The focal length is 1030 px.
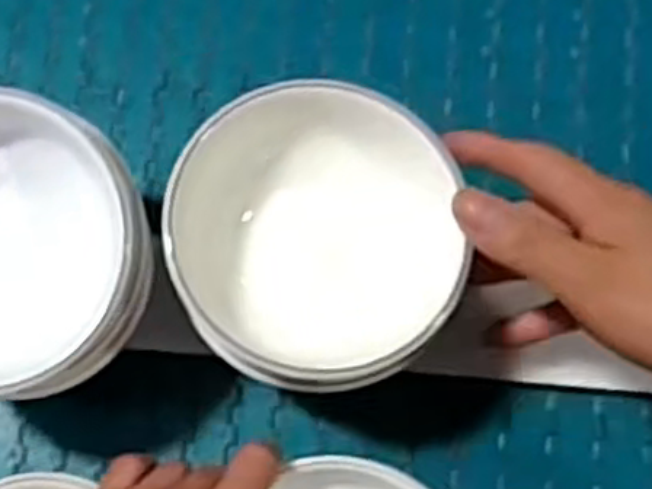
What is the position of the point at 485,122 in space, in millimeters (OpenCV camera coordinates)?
(70, -55, 511)

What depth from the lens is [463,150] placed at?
438mm

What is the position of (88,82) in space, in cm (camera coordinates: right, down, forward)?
(-12.0, -8.2, 51.7)

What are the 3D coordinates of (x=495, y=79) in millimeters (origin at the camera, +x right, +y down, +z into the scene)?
(75, -76, 521)

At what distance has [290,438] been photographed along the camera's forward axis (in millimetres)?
468

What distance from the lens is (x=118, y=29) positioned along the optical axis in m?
0.527

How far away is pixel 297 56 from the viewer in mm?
523

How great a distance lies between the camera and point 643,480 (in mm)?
469

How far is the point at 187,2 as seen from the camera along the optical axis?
530 millimetres

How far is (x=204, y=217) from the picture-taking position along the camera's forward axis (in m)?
0.416

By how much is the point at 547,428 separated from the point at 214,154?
190 mm

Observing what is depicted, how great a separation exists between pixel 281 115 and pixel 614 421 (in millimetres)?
198

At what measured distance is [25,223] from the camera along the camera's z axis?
43.1 centimetres

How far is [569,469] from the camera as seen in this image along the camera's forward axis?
1.538 feet
